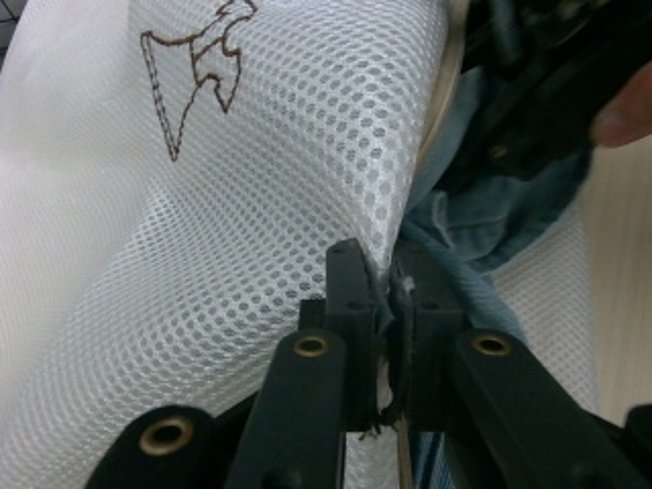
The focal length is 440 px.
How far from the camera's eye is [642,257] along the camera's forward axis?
0.24 meters

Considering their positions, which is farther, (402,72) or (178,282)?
(178,282)

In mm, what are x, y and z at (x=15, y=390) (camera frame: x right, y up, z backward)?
(-171, -80, -247)

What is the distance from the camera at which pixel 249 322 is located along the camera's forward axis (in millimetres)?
111

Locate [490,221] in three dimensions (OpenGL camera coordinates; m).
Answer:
(0.085, 0.012, -0.226)

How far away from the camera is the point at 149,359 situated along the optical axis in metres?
0.13

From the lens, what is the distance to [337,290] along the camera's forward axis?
0.08 m

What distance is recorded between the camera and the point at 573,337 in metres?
0.22

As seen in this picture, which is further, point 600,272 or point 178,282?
point 600,272

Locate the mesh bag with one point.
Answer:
[161,253]

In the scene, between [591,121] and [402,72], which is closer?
[402,72]

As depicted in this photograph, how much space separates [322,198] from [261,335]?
0.122ft

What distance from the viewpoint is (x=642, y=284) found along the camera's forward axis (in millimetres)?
231

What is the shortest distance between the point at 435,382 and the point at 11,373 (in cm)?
26.9

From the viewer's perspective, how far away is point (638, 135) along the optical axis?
150mm

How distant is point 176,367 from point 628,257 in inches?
9.47

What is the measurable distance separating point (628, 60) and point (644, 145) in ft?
0.55

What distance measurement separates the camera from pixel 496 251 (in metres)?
0.23
